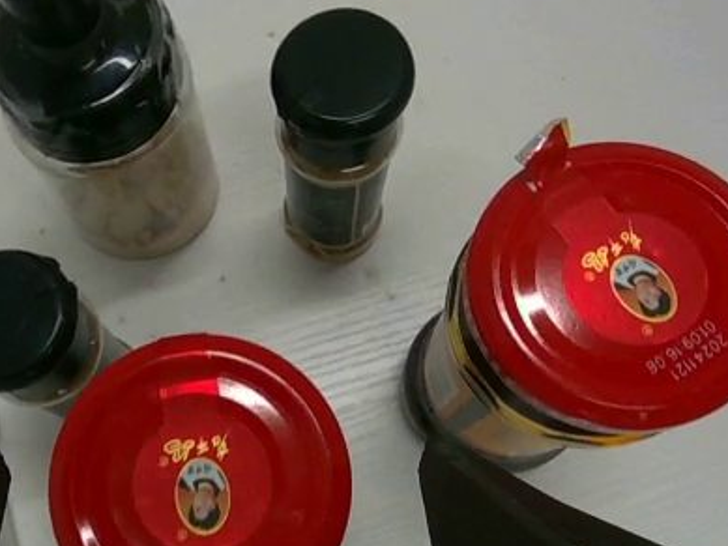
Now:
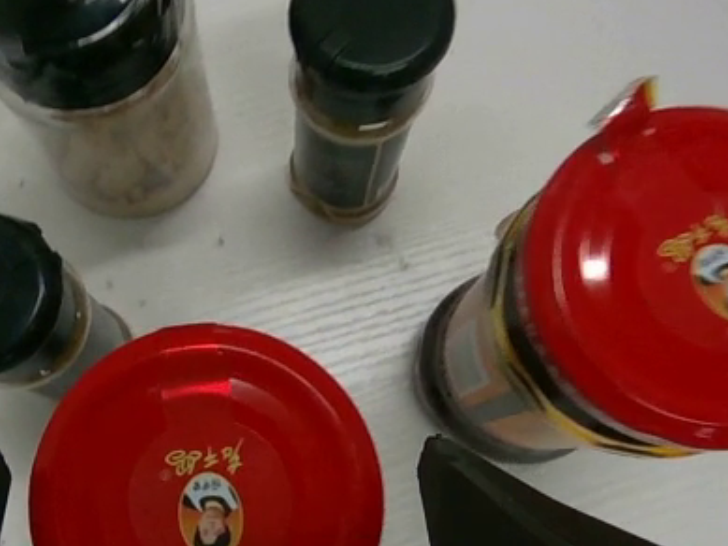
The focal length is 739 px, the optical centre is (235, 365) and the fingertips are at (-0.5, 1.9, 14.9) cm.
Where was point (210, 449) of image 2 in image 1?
[202, 439]
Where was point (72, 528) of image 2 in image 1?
[84, 511]
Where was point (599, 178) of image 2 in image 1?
[527, 205]
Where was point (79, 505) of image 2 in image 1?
[90, 490]
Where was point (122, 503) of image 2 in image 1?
[127, 487]
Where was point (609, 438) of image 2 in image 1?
[557, 431]
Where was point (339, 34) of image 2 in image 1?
[314, 91]
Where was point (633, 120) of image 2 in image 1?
[552, 155]
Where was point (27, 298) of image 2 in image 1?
[46, 323]
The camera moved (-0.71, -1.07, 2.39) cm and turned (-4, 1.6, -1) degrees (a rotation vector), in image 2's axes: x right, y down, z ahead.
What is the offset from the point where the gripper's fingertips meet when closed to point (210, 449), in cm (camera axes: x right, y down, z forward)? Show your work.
Match in image 1: (202, 439)
Lens distortion: small
Corrected for the turn = (202, 439) rotated by (4, -1.6, 1) degrees = (181, 386)
Shift in y = 386 - 449 = -63 px
Pixels from centre = 386 - 365 = 21 px
Depth = (focal length × move down - pixels from centre × move ahead) / shift = (739 × (-1.07) - 21 × 2.39) / (-63) = (-790.73 - 50.19) / (-63) = -840.92 / (-63) = 13.3 cm
Right of the camera = (x - centre x) × depth / focal length = (210 - 235) × 13.3 / 739 = -0.4 cm
Down from the camera = (y - centre y) × depth / focal length = (449 - 365) × 13.3 / 739 = 1.5 cm
Offset = (right, down, depth) - fingertips = (-0.4, 1.5, 13.3) - (-0.5, 1.9, 14.9) = (0.1, -0.4, -1.6) cm
Between the fingers? maybe
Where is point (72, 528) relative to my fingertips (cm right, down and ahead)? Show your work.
Match in image 1: (84, 511)
Lens distortion: small
Corrected for the turn = (84, 511) rotated by (4, -1.6, 1) degrees = (62, 456)
Shift in y = 456 - 528 = -72 px
Pixels from centre = 456 - 365 = 91 px
Depth = (focal length × move down - pixels from centre × move ahead) / shift = (739 × (-1.07) - 91 × 2.39) / (-72) = (-790.73 - 217.49) / (-72) = -1008.22 / (-72) = 14.0 cm
Right of the camera = (x - centre x) × depth / focal length = (72 - 235) × 14.0 / 739 = -3.1 cm
Down from the camera = (y - centre y) × depth / focal length = (528 - 365) × 14.0 / 739 = 3.1 cm
Offset = (right, down, depth) - fingertips = (-3.1, 3.1, 14.0) - (-0.5, 1.9, 14.9) = (-2.6, 1.2, -0.9) cm
Between the fingers? maybe
